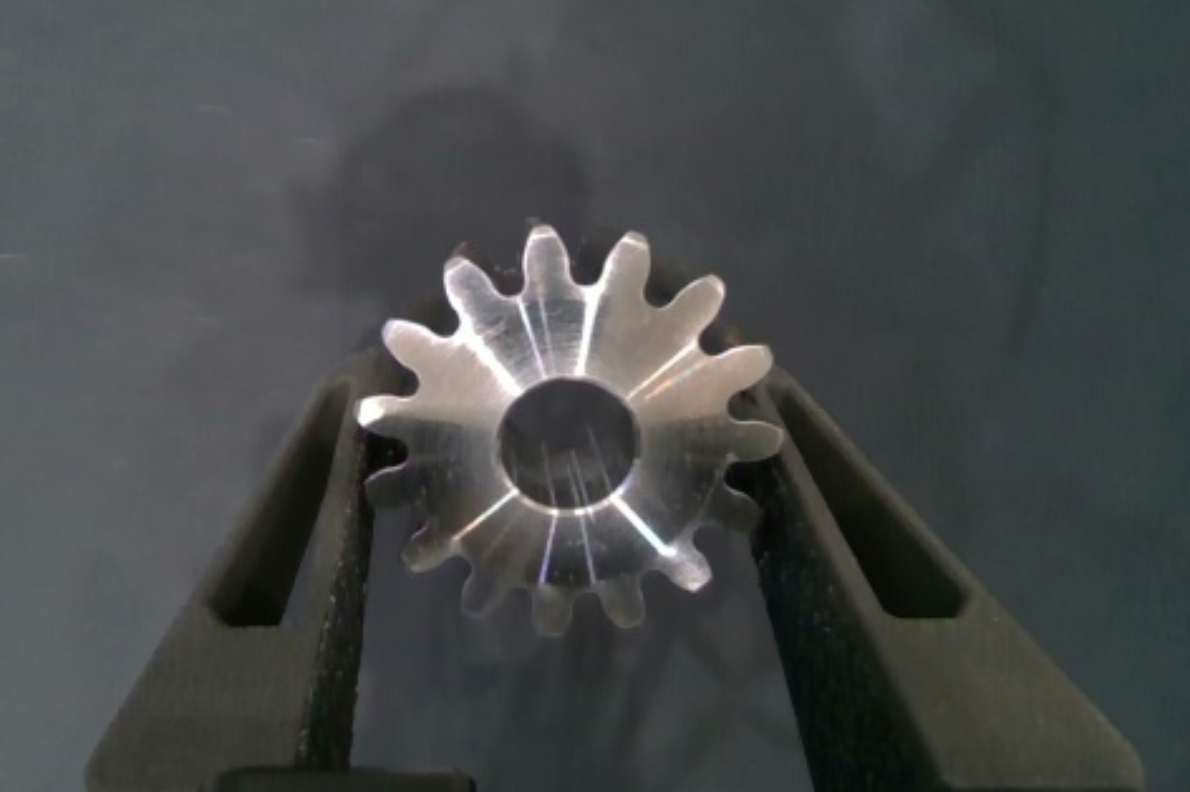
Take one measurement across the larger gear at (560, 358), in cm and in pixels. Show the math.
Real span ≈ 4.4 cm
Edges: (543, 227), (592, 592)
Span in pixels = √((592 - 543)² + (592 - 227)²) = 368 px
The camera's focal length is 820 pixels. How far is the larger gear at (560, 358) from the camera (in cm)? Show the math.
Depth = focal length · real span / span in pixels = 820 · 4.4 / 368 = 9.8 cm
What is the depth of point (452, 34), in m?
0.16
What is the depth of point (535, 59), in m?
0.17
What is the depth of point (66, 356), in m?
0.18
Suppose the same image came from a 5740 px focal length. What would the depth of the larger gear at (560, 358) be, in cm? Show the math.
Depth = focal length · real span / span in pixels = 5740 · 4.4 / 368 = 68.6 cm
